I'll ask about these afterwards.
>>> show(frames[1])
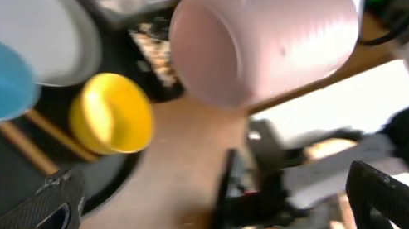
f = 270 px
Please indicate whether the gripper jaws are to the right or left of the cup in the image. left
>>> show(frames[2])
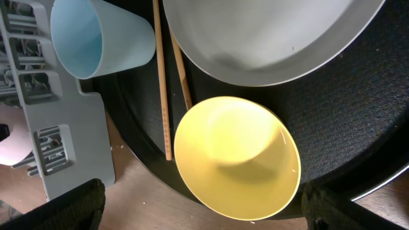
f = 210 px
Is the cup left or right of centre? left
